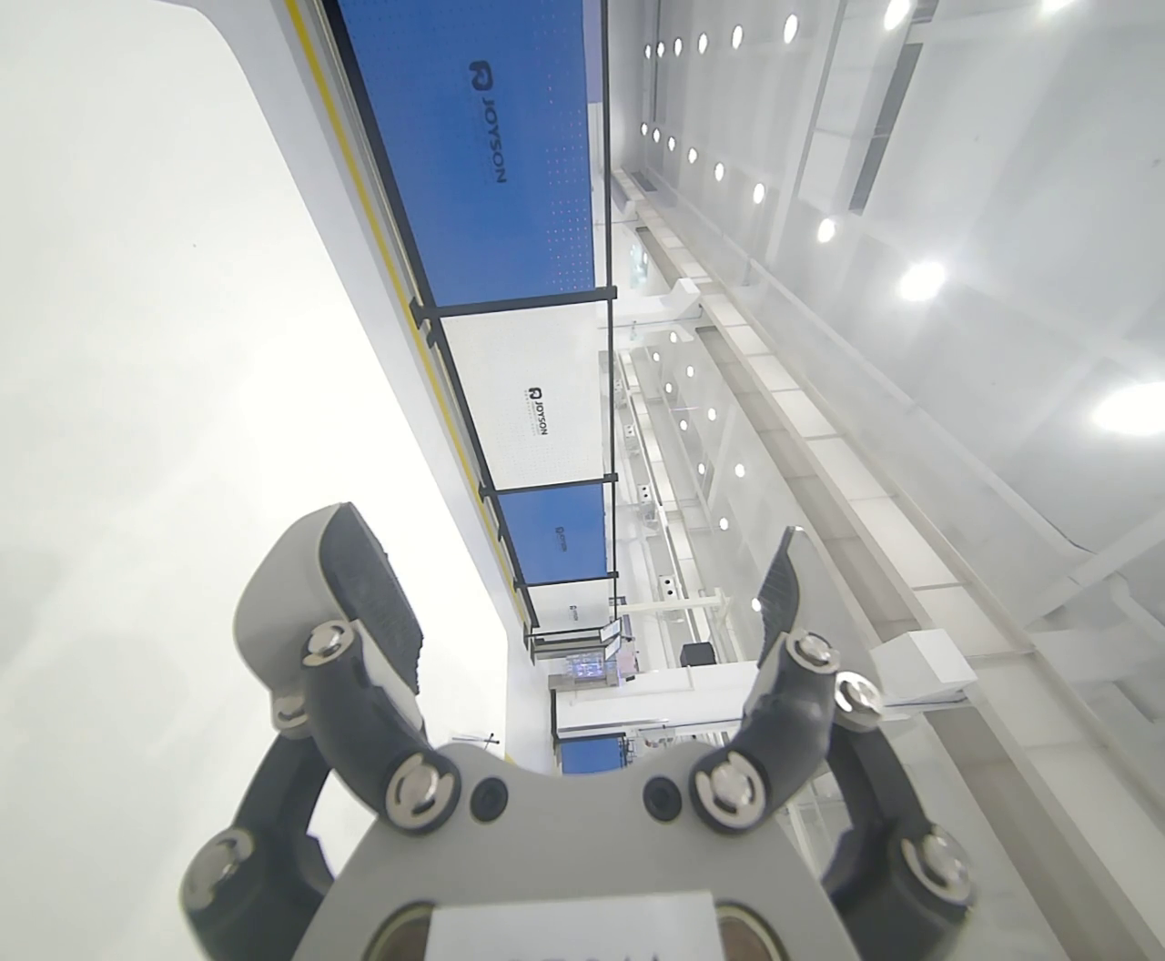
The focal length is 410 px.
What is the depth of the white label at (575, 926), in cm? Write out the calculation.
Actual size: about 3.3 cm
Edge pixels: (430, 926), (716, 926)
Apparent size = 716 - 430 = 286 px
Distance = focal length * actual size / apparent size = 410 * 3.3 / 286 = 4.7 cm
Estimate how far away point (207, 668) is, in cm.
22.1
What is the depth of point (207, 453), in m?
0.234
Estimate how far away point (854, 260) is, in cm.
326.7
